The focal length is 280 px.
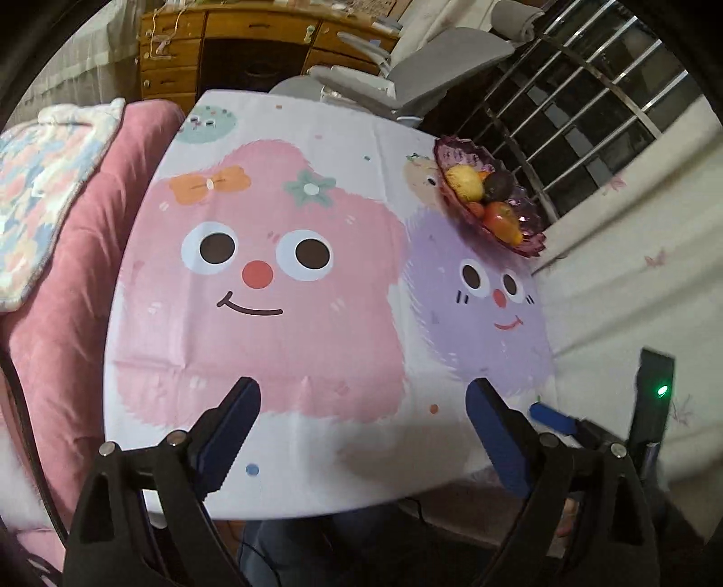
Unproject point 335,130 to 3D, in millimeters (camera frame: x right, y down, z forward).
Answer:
(-43, -312, 423)

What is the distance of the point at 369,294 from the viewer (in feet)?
1.08

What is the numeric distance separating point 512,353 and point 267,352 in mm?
360

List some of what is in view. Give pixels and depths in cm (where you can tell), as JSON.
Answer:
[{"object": "yellow fruit", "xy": [465, 180], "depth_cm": 37.7}, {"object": "table", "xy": [316, 478], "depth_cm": 23.5}, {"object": "pink sofa", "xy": [81, 280]}, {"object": "orange-red fruit", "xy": [499, 219], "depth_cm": 37.3}, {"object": "dark round fruit", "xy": [499, 185], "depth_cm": 41.5}, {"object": "purple glass bowl", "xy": [457, 153]}]

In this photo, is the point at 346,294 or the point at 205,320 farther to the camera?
the point at 346,294

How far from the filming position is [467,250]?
1.410ft

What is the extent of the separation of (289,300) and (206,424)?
0.716ft

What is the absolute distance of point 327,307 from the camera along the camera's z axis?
30.4cm

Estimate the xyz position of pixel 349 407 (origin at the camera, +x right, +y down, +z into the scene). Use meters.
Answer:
(-0.011, 0.105, 0.274)

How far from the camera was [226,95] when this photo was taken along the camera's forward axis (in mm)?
368

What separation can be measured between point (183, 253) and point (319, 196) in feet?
0.63

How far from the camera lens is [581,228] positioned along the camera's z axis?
1.194 ft

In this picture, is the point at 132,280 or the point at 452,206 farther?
the point at 452,206

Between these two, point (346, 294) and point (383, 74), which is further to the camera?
point (383, 74)

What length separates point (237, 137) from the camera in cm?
34.2

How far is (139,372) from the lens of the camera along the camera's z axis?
20.4cm

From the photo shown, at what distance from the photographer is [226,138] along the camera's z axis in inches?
13.15

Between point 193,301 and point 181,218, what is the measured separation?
11.1 centimetres
